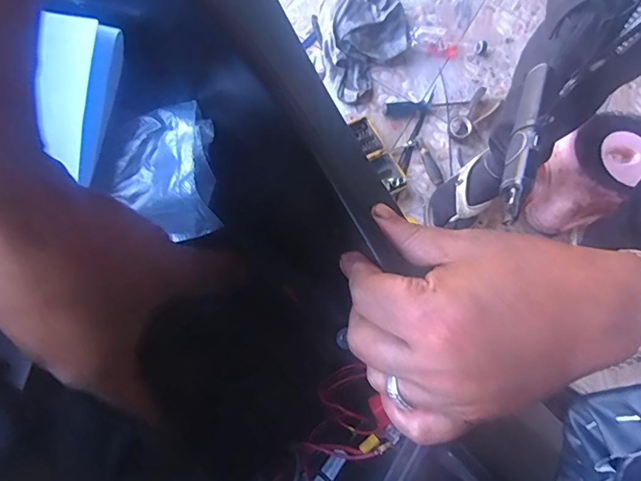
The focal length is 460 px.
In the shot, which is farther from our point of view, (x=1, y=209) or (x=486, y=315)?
(x=486, y=315)

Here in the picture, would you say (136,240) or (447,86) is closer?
(136,240)

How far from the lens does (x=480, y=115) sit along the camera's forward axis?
1076 millimetres

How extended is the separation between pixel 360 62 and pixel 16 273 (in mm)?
1039

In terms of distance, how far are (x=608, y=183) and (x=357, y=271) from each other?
2.755 feet

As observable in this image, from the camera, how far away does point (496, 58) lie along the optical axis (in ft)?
3.729

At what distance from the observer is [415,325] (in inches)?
7.40

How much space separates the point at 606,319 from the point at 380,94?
96.5cm

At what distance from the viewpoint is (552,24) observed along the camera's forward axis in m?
0.556

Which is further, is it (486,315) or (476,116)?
(476,116)

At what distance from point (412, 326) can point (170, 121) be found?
183 mm

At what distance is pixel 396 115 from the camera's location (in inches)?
41.84

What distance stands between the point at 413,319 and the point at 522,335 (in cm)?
4.3

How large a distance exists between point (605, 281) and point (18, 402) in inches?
14.10

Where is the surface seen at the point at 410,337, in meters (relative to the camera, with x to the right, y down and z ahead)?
(0.038, 0.041, 0.190)

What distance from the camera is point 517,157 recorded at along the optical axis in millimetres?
300

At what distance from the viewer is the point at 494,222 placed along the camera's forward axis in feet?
3.239

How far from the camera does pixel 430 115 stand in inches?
42.24

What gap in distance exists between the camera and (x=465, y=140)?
3.438 ft

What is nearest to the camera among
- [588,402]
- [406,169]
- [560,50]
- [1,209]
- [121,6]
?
[1,209]

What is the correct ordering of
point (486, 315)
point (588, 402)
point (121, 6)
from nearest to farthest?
1. point (486, 315)
2. point (588, 402)
3. point (121, 6)

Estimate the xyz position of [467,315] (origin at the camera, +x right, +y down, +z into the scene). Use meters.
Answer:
(0.058, 0.030, 0.180)

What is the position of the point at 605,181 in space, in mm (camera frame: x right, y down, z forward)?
(546, -113, 870)
